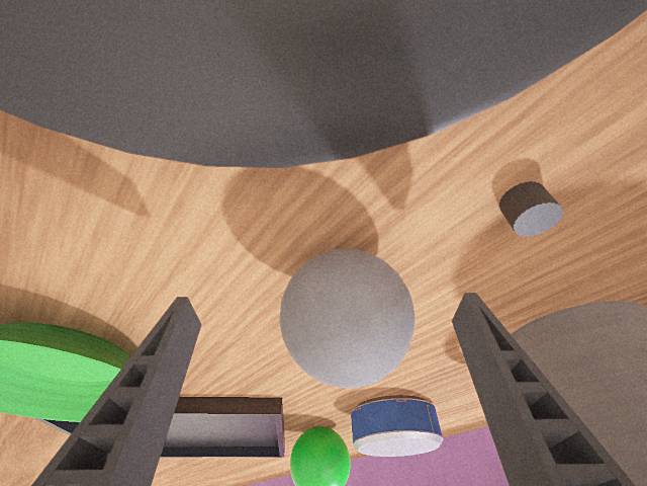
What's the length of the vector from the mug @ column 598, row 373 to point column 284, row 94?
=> Close to 0.203 metres.
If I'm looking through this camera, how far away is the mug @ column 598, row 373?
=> It's roughly 0.159 metres from the lens.
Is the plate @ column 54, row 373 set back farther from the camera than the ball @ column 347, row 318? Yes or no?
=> yes
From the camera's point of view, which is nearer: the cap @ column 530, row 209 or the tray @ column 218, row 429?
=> Pretty sure it's the cap.
